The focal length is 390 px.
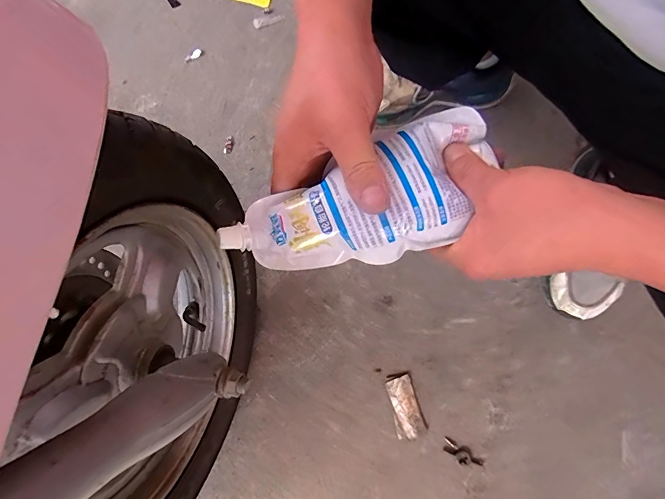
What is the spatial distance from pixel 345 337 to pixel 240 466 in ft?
0.646

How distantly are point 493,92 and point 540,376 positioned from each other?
398mm

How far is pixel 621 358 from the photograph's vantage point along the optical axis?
507 mm

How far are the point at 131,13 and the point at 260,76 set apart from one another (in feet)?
0.754

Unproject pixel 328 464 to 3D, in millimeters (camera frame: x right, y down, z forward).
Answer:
(-4, 259, 467)

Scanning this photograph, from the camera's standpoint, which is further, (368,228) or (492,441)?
(492,441)

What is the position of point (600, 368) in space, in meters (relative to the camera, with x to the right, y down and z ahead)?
(0.348, 0.154, 0.504)

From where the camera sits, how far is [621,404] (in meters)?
0.491

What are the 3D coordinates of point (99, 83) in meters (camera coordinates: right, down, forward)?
(-0.126, -0.090, 0.210)

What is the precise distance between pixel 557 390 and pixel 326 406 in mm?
297

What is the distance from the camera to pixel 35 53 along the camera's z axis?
182 millimetres

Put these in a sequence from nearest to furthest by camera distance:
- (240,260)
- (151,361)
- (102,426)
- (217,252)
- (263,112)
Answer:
(102,426)
(151,361)
(217,252)
(240,260)
(263,112)

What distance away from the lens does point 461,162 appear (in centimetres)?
25.7

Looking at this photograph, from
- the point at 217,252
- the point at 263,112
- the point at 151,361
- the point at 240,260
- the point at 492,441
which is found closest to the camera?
the point at 151,361

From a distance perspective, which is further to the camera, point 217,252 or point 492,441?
point 492,441

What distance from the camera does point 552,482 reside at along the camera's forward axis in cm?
46.4

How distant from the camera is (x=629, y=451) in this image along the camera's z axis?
47.7cm

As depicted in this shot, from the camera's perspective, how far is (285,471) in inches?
18.23

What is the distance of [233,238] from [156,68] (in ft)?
1.602

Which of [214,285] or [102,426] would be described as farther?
[214,285]

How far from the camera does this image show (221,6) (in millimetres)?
624

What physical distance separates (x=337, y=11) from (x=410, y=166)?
101mm

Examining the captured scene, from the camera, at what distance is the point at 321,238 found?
0.243 meters
